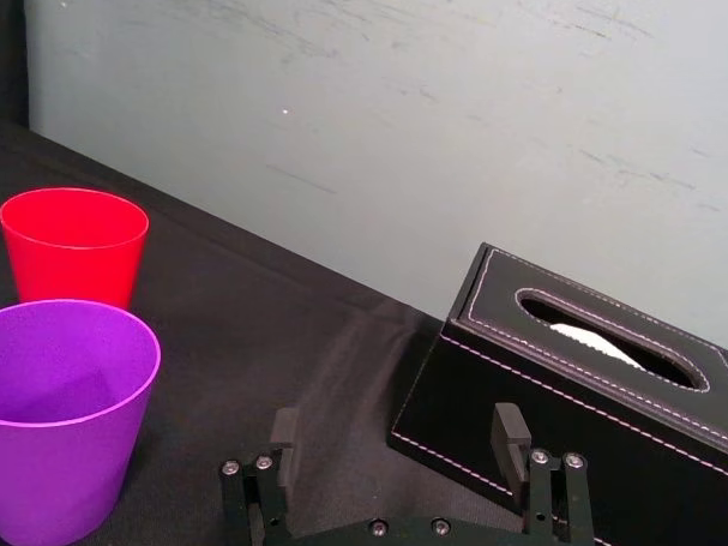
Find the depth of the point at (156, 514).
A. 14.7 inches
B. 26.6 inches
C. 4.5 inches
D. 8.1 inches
D
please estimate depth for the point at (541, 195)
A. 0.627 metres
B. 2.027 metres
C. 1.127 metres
A
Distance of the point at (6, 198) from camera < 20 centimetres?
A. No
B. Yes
A
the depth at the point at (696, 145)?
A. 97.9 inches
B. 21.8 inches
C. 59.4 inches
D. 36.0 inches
B
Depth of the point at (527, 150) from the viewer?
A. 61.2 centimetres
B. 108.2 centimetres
A
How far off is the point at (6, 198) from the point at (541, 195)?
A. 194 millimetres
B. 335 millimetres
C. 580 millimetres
C
